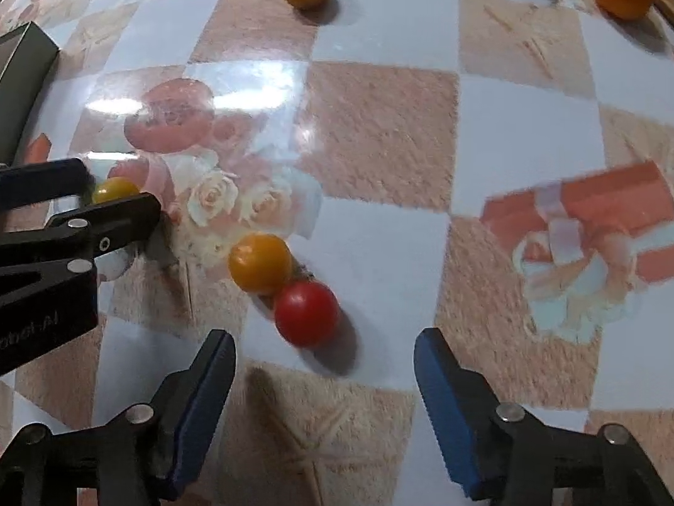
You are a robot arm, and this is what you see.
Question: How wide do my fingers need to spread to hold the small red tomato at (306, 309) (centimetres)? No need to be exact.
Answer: 2

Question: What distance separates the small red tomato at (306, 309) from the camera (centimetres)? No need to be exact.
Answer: 12

